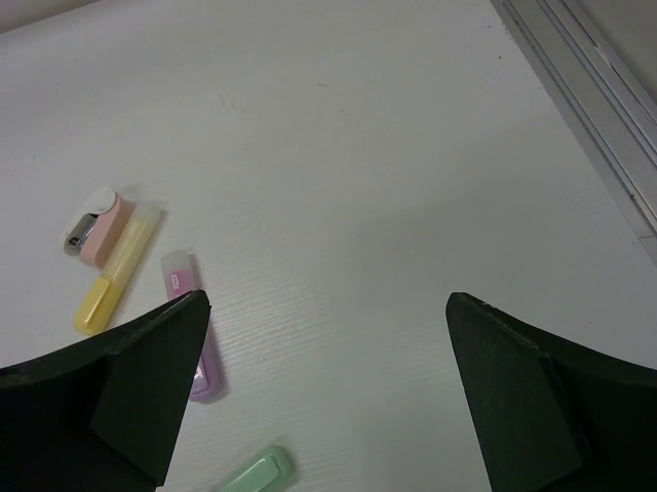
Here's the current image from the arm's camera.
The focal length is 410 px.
(1) As the wrist camera sees it, which direction, left or right, brings the gripper toward contact with the yellow highlighter near column 92, row 317?
Solution: Left
(2) Relative to the yellow highlighter near column 92, row 317, is steering to the right a move away from or toward it?
Solution: Away from
(3) Does a leftward nudge carry the purple highlighter near column 177, row 263 away from the centre or toward the centre of the image?
Solution: Away from the centre
